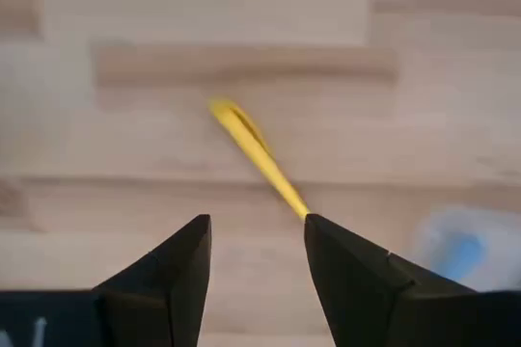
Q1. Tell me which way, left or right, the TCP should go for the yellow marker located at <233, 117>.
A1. left

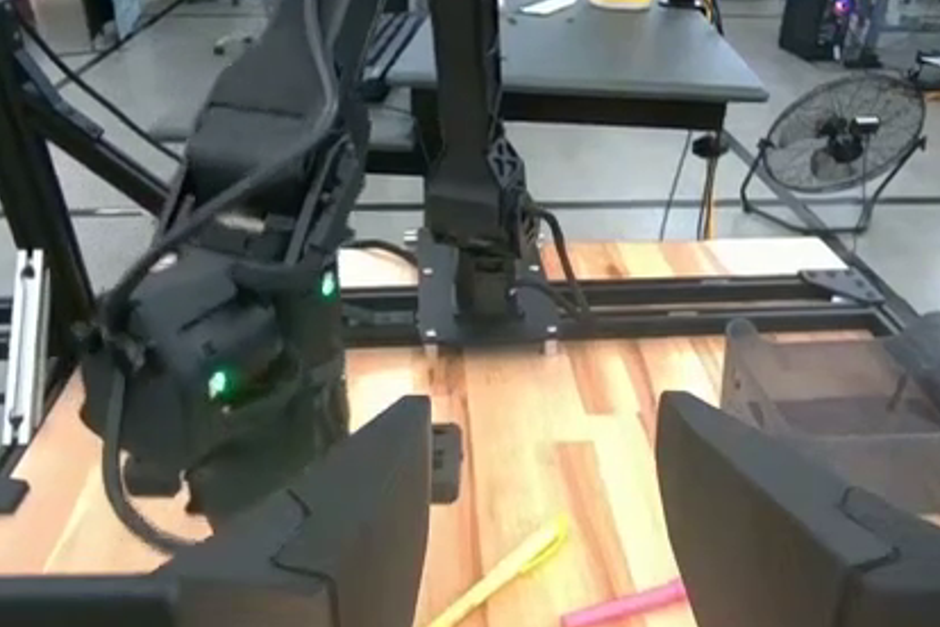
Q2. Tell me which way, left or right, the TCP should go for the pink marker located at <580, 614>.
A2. right

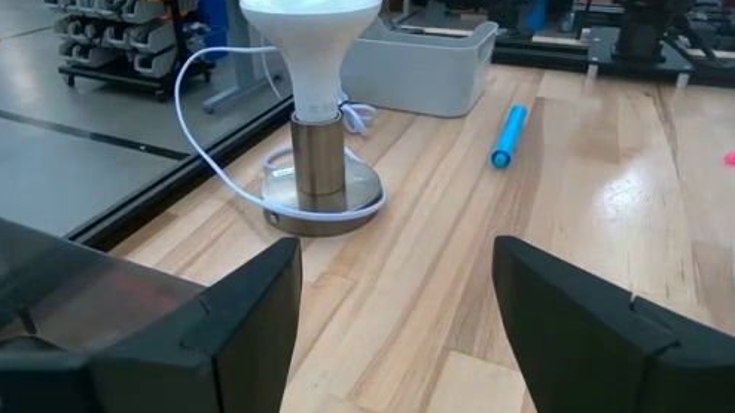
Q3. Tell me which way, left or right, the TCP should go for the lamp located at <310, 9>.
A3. left

